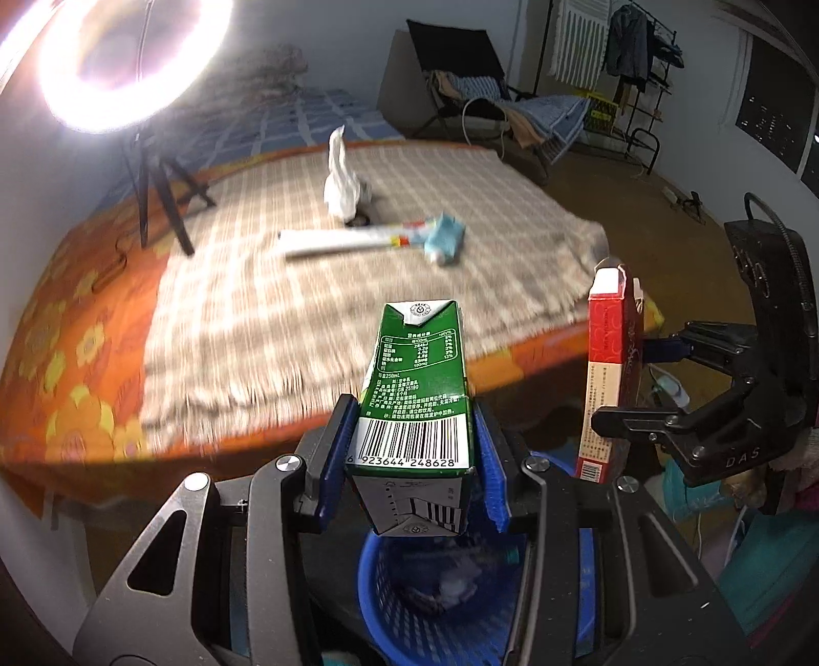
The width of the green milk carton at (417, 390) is 4 centimetres.
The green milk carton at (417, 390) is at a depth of 12 centimetres.
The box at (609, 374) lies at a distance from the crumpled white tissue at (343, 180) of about 34 centimetres.
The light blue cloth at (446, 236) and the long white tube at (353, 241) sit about 11 centimetres from each other.
